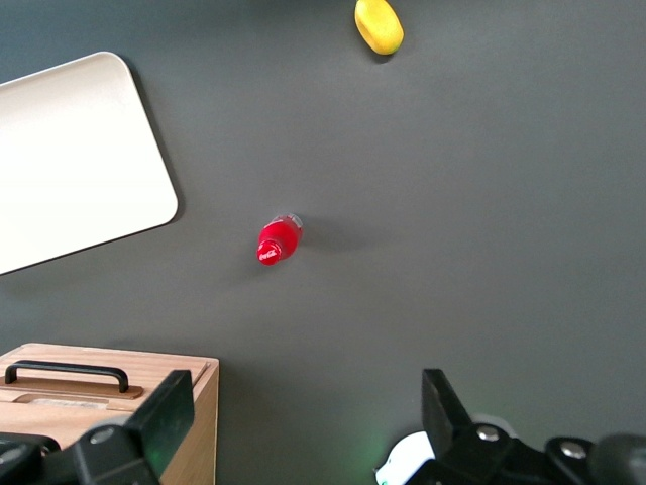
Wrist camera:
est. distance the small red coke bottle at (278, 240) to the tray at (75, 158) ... 369mm
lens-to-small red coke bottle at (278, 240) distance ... 488mm
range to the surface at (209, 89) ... 583mm
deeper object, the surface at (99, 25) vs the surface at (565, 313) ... the surface at (565, 313)
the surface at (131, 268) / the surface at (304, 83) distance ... 403mm
